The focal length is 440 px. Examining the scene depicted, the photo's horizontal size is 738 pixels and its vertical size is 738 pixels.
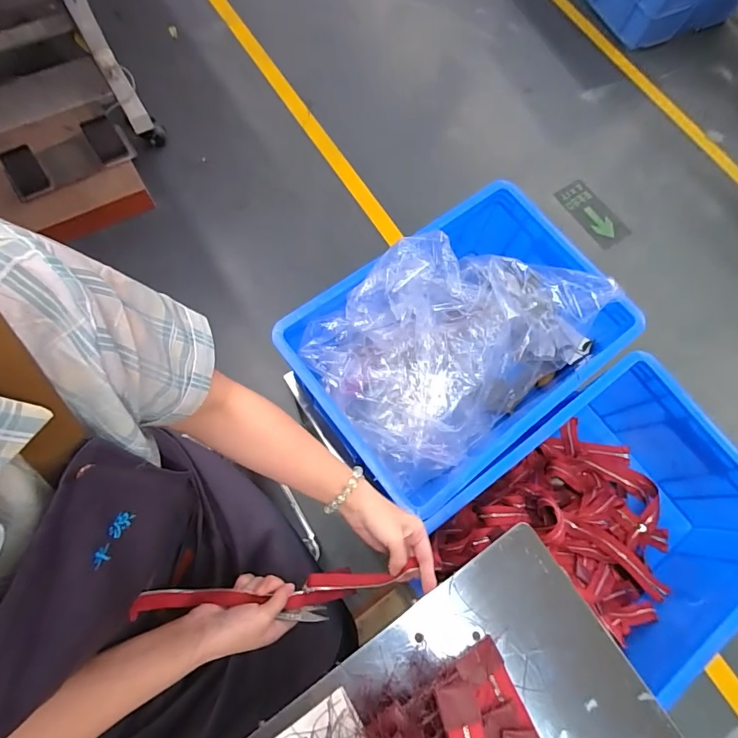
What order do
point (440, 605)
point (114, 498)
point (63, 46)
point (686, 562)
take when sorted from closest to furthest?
1. point (114, 498)
2. point (440, 605)
3. point (686, 562)
4. point (63, 46)

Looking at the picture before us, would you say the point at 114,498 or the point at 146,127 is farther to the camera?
the point at 146,127

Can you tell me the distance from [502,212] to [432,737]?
30.76 inches

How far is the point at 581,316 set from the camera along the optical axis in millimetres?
750

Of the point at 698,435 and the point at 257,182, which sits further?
the point at 257,182

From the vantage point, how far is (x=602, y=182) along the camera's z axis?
1.886 meters

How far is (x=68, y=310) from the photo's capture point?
22.4cm

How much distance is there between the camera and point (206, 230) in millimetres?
1596

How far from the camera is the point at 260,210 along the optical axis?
63.26 inches

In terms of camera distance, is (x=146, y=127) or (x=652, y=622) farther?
(x=146, y=127)

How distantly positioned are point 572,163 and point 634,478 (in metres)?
1.598

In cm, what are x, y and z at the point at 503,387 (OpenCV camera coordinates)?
(25.6, 3.5, 83.6)

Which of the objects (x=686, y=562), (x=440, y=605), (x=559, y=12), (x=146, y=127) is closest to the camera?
(x=440, y=605)

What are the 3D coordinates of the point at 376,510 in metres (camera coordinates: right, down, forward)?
(0.009, 0.159, 0.493)

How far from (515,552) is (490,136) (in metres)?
1.979

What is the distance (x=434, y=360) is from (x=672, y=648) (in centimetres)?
53.2

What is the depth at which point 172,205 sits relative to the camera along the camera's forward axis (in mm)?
1562

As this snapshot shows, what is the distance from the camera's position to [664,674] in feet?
1.867

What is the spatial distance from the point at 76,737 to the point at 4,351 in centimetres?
35.3

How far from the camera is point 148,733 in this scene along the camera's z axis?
19.93 inches

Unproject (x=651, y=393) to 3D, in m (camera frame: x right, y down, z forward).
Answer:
(0.471, 0.041, 0.729)

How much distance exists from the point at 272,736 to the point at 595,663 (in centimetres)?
29.2

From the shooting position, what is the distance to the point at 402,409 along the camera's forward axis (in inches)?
30.42
